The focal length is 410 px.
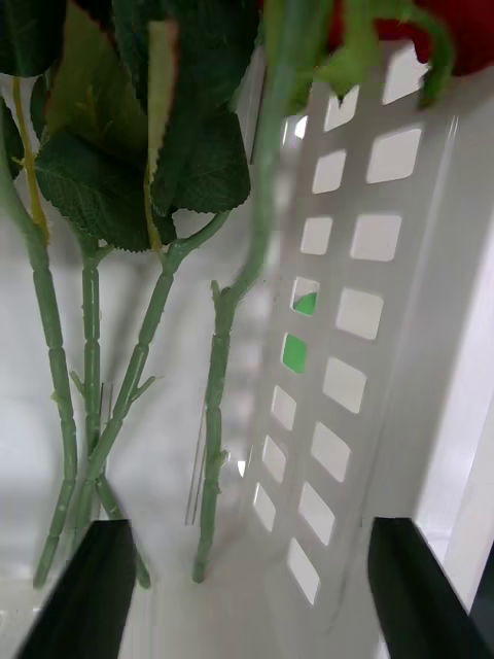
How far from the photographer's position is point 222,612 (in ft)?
0.626

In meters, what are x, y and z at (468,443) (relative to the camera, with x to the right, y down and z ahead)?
(0.060, 0.030, 0.105)

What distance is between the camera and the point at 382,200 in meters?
0.127

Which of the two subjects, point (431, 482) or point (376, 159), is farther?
point (376, 159)

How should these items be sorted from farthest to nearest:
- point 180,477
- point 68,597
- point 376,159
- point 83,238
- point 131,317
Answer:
1. point 180,477
2. point 131,317
3. point 83,238
4. point 376,159
5. point 68,597

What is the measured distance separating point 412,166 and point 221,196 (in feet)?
0.185

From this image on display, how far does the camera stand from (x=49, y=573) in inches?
7.37

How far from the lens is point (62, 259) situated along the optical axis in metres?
0.160

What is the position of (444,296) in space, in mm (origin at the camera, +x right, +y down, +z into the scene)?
(51, -9, 102)

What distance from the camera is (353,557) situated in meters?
0.126

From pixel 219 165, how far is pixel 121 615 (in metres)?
0.122

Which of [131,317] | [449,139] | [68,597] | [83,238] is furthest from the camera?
[131,317]

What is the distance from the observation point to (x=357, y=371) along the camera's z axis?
0.133 m

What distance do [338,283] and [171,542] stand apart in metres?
0.152

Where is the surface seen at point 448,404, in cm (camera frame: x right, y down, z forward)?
(5.2, 1.8, 10.1)

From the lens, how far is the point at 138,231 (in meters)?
0.124

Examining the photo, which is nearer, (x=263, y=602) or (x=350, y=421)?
(x=350, y=421)

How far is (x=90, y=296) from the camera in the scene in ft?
0.536

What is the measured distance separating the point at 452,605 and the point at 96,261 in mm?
152

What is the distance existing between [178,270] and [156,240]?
4.6 centimetres

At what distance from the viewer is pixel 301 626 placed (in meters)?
0.148

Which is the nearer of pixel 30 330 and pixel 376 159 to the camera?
pixel 376 159

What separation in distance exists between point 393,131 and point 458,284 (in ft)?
0.186
